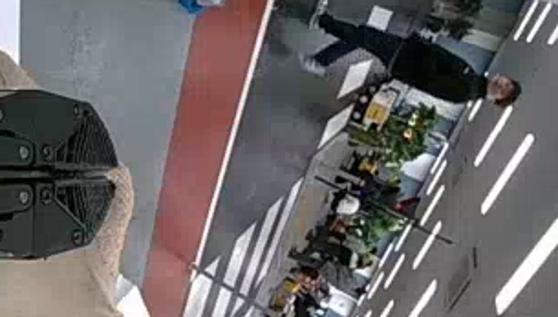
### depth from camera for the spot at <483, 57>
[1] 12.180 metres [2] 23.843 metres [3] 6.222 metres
[1]

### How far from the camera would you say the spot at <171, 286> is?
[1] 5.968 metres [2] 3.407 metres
[2]

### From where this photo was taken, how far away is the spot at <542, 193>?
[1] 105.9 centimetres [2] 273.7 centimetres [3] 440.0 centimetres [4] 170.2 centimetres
[3]

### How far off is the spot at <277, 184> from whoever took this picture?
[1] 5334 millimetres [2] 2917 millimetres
[1]

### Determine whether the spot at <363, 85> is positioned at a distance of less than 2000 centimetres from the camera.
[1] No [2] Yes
[2]

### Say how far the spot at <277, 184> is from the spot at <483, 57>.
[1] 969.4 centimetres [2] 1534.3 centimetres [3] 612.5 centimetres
[1]

